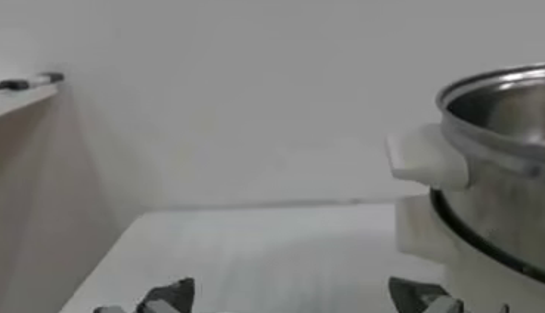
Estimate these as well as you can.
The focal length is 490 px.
For point [501, 265] versus point [384, 80], closer to the camera is point [501, 265].
Between point [350, 34] and point [327, 291], the one lying at greater depth is point [350, 34].
Seen from the camera, point [157, 146] lies at a depth of 71.8 centimetres.
The nearer to the camera, of point [25, 21] and point [474, 117], is point [474, 117].
From point [350, 34] to point [501, 265] it is 43.1 centimetres.
Measured in 3D, the distance from point [327, 291] to point [384, 80] is 29.8 centimetres.
Point [25, 21] and point [157, 146] are 25.0 centimetres apart.
